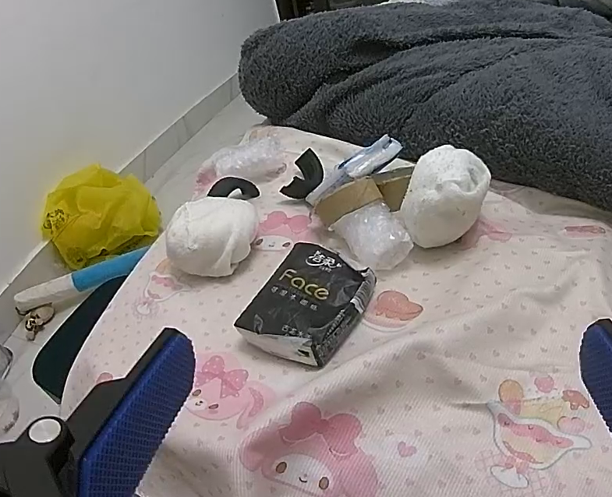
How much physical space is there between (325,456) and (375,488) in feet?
0.094

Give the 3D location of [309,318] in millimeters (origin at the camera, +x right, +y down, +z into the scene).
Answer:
(1, 38, 258)

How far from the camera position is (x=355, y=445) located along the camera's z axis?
0.707ft

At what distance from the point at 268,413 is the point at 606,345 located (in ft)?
0.519

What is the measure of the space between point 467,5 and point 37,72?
1.180 m

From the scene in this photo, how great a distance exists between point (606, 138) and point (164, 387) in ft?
1.029

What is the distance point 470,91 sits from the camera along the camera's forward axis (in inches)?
14.15

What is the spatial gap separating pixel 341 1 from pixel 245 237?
2506 millimetres

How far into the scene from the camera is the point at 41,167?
1.213 metres

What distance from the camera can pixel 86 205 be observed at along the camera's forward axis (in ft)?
4.029

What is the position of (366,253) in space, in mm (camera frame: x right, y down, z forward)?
(38, 3, 297)

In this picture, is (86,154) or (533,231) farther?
(86,154)

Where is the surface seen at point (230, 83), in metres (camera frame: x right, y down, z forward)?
(-0.362, -0.738, 2.086)

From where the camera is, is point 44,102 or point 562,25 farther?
point 44,102

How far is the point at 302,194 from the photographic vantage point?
15.21 inches

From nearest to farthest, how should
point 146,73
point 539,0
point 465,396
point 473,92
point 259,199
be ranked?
1. point 465,396
2. point 473,92
3. point 259,199
4. point 539,0
5. point 146,73

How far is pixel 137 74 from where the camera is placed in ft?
5.065

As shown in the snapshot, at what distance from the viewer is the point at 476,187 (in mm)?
285

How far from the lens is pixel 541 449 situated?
7.43 inches

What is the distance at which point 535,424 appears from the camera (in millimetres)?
199

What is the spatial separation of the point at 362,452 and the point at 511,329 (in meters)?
0.098

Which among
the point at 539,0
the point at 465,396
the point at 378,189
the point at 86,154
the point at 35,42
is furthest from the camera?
the point at 86,154
